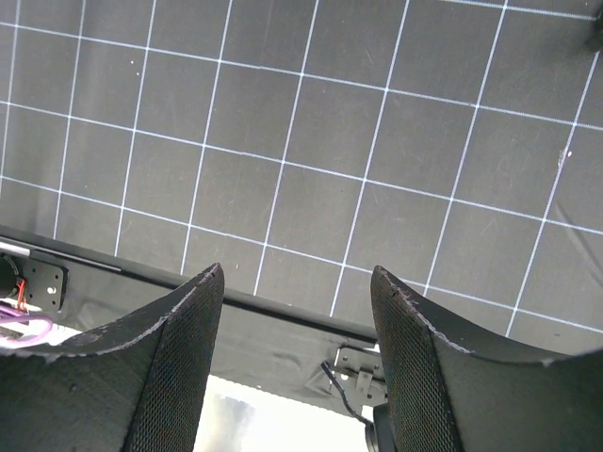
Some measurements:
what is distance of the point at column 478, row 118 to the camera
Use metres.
0.419 metres
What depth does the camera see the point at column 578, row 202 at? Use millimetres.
409 millimetres
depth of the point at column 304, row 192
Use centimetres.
46.6 centimetres
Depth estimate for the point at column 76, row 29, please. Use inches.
19.8 inches
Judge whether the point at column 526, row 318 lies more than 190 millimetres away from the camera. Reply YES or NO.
YES
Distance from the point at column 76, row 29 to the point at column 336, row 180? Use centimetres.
41.5 centimetres
